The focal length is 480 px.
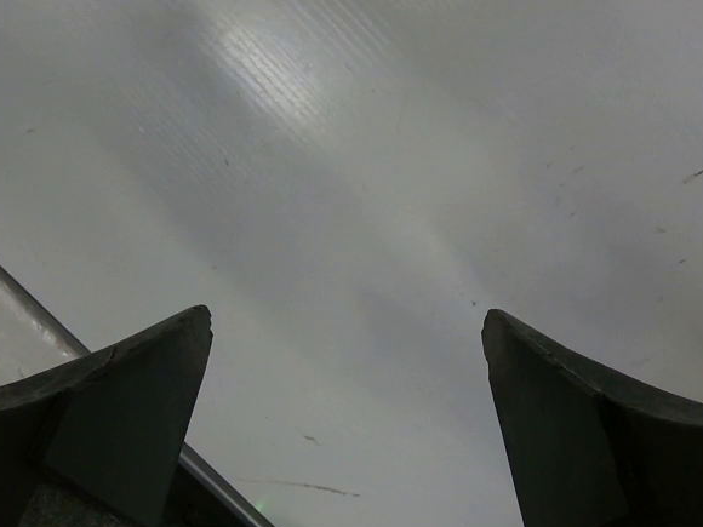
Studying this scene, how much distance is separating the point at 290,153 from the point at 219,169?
0.05m

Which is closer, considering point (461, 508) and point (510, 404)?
point (510, 404)

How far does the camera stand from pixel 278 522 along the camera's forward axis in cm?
37.8

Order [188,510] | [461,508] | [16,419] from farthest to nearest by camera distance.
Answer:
[188,510], [461,508], [16,419]

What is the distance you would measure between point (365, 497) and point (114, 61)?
329 mm

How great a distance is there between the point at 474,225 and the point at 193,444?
273 mm

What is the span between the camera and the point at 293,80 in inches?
9.85

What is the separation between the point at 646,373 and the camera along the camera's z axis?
25.7 cm

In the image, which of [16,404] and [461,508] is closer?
[16,404]

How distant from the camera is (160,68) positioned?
0.876ft

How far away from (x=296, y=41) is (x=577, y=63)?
13.7 cm

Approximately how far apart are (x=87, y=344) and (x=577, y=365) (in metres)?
0.36

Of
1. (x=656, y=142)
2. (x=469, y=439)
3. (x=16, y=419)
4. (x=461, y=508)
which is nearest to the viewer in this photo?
(x=16, y=419)

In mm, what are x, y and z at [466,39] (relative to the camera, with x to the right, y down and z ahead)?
(54, -106, 223)

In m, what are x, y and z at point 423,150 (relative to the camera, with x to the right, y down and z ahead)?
(0.038, -0.059, 0.246)

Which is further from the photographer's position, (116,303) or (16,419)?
(116,303)

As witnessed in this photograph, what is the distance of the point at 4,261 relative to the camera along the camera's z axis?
1.155 ft

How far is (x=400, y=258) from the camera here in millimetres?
271

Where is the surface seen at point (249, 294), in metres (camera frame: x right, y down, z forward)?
(-0.065, 0.020, 0.306)

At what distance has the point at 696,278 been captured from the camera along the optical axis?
23.3cm

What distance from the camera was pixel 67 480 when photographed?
8.0 centimetres

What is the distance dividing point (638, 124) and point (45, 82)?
33.1cm

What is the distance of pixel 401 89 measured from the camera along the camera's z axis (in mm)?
238
